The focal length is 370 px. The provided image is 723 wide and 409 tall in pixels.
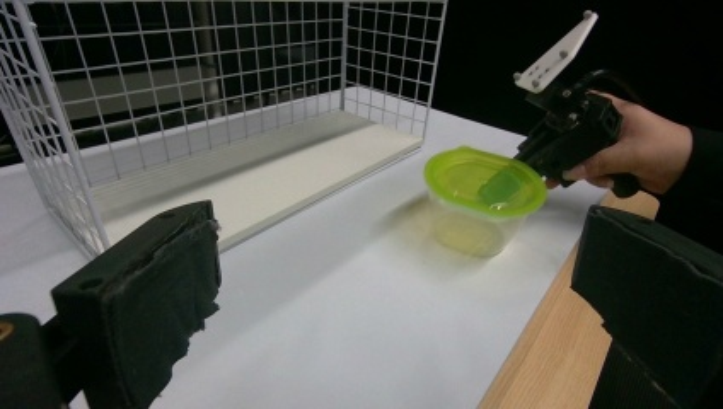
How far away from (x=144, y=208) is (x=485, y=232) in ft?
0.975

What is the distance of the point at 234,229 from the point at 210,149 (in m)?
0.169

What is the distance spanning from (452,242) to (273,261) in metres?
0.156

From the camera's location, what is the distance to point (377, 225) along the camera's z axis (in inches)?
13.95

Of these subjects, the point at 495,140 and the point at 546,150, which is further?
the point at 495,140

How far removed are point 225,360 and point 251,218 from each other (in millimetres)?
134

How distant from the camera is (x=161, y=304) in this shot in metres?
0.067

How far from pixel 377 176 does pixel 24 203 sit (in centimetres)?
34.9

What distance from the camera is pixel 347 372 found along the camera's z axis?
22.3 cm

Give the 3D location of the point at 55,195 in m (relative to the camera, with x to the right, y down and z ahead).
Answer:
(-0.263, -0.008, 0.316)

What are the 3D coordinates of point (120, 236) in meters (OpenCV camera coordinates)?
(-0.190, 0.026, 0.291)

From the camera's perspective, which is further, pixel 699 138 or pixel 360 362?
pixel 699 138

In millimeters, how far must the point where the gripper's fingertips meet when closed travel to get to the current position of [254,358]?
162

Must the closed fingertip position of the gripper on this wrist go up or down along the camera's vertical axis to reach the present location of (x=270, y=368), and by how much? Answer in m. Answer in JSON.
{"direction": "down", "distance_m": 0.092}

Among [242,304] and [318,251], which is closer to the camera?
[242,304]

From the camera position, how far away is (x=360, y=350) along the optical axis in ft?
0.777

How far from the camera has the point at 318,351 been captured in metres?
0.233

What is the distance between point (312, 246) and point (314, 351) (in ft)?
0.344

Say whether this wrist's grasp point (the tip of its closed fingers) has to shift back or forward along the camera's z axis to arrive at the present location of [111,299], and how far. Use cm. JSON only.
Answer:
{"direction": "back", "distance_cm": 5.7}

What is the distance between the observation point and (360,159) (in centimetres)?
44.3

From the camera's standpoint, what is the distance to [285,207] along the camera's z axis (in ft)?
1.140

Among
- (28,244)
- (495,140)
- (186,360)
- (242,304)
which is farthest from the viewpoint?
(495,140)

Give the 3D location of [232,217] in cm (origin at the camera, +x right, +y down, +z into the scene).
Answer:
(-11.3, 1.2, 32.7)

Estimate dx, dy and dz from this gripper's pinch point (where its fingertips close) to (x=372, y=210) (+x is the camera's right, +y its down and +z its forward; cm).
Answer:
(0.2, 0.0, 26.4)

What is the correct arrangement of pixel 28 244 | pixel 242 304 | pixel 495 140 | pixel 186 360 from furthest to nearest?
pixel 495 140 → pixel 28 244 → pixel 242 304 → pixel 186 360

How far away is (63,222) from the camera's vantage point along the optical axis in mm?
322

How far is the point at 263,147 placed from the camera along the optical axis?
1.471 feet
